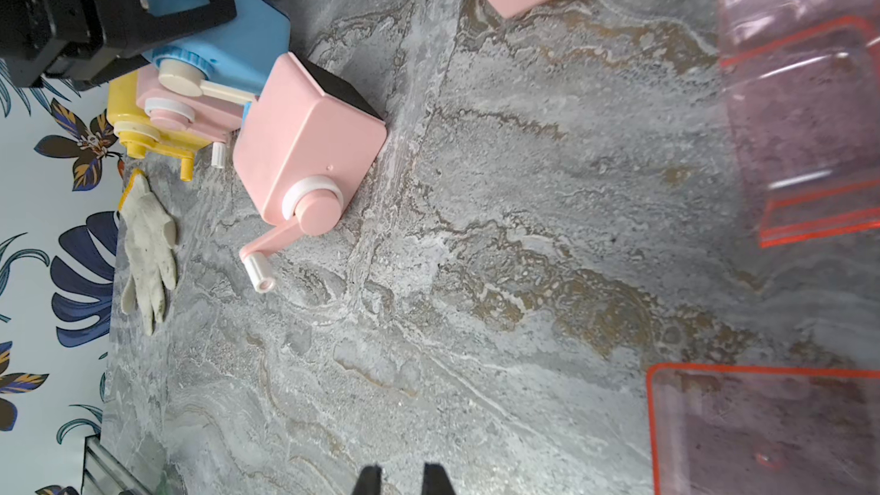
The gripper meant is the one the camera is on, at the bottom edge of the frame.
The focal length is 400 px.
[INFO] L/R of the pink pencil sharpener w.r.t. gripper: Left.
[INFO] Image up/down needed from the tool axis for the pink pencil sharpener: Up.
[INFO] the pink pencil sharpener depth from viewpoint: 22 cm.
